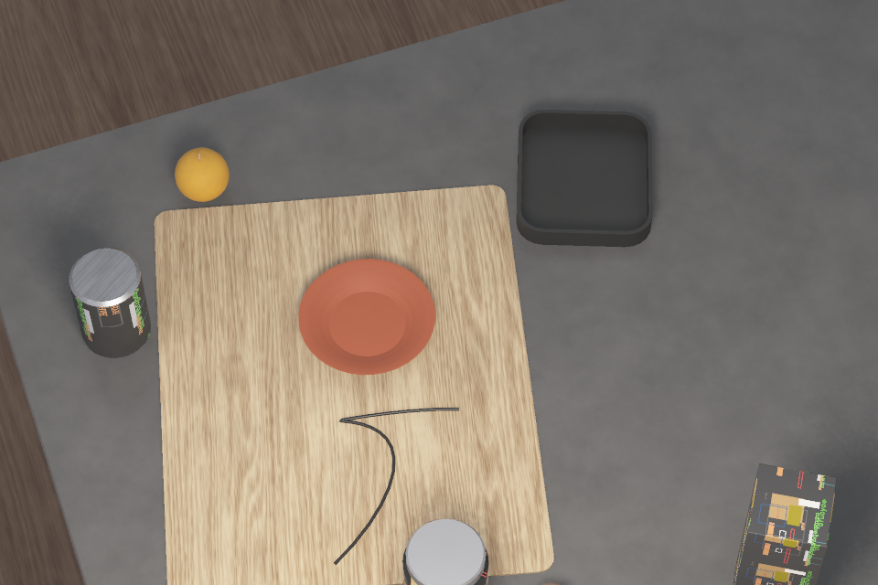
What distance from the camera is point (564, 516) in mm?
2435

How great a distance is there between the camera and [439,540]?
2254 millimetres

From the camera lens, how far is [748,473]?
246.2 cm

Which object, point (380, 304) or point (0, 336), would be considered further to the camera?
point (0, 336)

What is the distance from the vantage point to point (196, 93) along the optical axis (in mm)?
3841

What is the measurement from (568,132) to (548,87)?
6.9 centimetres

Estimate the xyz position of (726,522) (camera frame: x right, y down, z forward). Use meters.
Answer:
(0.293, 0.234, 2.431)

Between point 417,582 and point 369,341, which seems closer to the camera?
point 417,582

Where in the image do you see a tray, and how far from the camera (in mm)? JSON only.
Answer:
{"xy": [584, 178], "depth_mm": 2660}

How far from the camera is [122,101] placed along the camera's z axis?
3.834m

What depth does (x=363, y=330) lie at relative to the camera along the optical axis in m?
2.549

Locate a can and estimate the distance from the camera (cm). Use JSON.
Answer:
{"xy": [110, 302], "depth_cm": 244.8}

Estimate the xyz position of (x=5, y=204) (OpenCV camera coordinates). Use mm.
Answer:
(-480, -98, 2648)

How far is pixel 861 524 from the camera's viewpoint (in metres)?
2.430

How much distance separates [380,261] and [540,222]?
18.7cm

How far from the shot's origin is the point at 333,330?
8.364 feet

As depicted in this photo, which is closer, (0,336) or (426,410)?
(426,410)

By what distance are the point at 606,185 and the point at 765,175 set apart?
0.179 meters

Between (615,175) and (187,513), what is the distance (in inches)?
24.40
